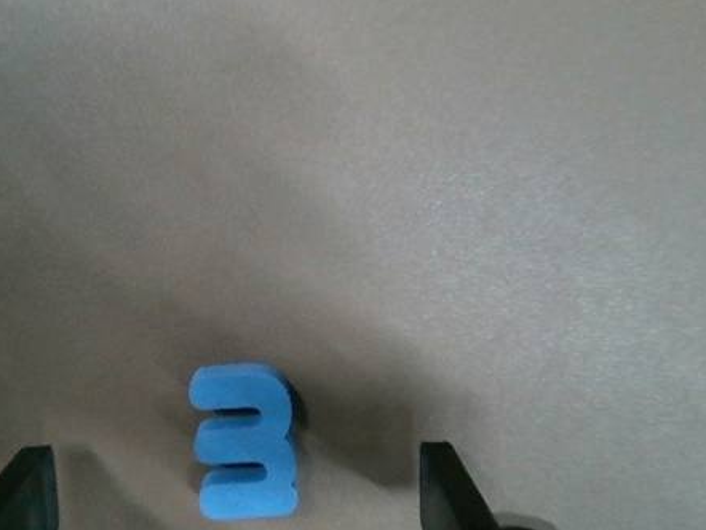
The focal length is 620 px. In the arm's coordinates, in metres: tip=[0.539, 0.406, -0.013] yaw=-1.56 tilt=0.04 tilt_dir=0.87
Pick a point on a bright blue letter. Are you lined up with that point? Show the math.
Bright blue letter: at (241, 441)
Where the gripper would land: (239, 452)
Error right in the image ~ 0.002 m
Error up in the image ~ 0.011 m
Image right, in the arm's axes = (cos(yaw), sin(yaw)) = (cos(-1.56), sin(-1.56)) = (0.011, -1.000)
Image up, in the arm's axes = (-sin(yaw), cos(yaw)) = (1.000, 0.011)
Move = error right * image right + error up * image up = 0.002 * (0.011, -1.000) + 0.011 * (1.000, 0.011) = (0.011, -0.002) m
New position = tip + move = (0.539, 0.406) + (0.011, -0.002) = (0.550, 0.404) m
Length of the move = sqrt(0.011**2 + (-0.002)**2) = 0.011 m
Lined up (within 0.02 m)? 0.011 < 0.02, so yes
